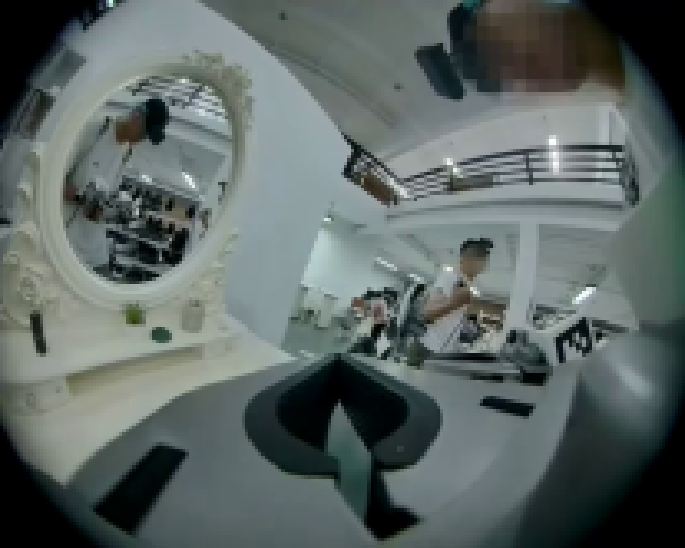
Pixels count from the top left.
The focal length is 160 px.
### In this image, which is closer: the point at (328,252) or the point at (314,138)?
point at (314,138)

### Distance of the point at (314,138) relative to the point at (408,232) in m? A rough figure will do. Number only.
2.8

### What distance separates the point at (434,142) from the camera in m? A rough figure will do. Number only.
2.9

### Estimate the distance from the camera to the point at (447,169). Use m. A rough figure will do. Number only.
2.4

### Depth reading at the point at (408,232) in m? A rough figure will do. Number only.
3.1

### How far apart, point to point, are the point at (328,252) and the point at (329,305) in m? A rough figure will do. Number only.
1.3

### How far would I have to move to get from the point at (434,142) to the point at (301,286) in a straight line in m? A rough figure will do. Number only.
4.5

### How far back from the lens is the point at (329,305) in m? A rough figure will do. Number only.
3.2

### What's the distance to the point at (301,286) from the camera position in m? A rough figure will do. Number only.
3.2

